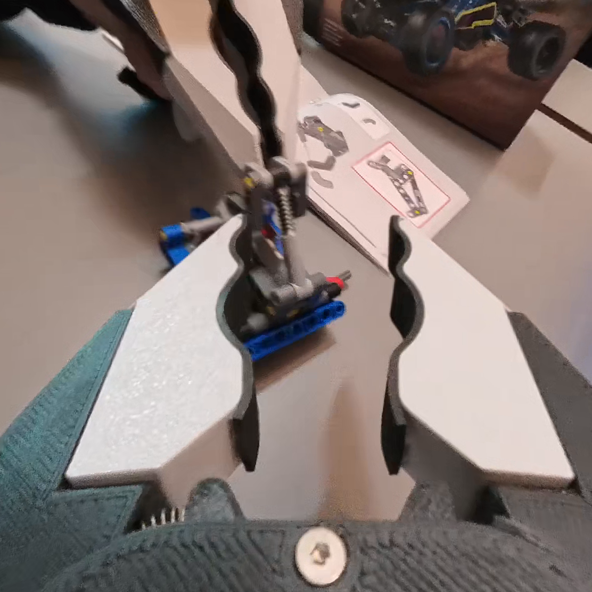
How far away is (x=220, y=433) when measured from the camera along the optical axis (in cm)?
7.2

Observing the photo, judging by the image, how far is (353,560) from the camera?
0.172 feet

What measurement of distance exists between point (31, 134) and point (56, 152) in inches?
0.72

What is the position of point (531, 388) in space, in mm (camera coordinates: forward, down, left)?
(74, 16, -41)

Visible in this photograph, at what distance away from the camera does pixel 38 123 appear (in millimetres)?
243

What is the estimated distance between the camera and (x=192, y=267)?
106 mm

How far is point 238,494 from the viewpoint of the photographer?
0.17 meters

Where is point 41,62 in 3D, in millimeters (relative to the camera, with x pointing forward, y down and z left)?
(271, -152, 162)

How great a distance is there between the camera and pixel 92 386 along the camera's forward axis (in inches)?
3.08

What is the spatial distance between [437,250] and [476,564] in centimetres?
7.4

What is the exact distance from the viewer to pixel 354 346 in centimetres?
20.8

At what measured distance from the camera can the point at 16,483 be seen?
6.6 cm

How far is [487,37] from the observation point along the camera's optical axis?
280mm

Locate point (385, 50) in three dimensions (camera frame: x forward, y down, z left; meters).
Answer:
(0.326, -0.201, -0.073)
